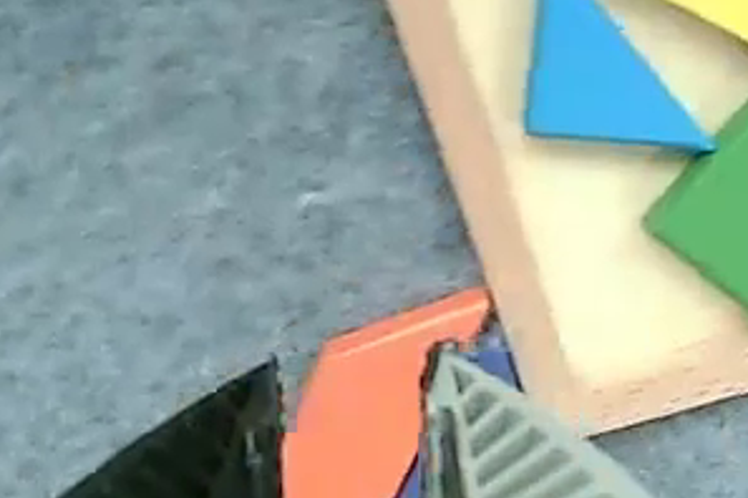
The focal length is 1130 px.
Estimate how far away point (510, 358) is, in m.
0.225
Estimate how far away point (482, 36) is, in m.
0.209
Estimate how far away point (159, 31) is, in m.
0.214
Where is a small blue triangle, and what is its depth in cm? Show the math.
Location: (593, 86)
Edges: (527, 131), (633, 47)
Size in the image = sqrt((633 - 527)^2 + (131 - 47)^2) = 135 px
True size ≈ 2.4 cm
Distance = focal length * true size / size in the image = 1130 * 2.4 / 135 = 20.1 cm
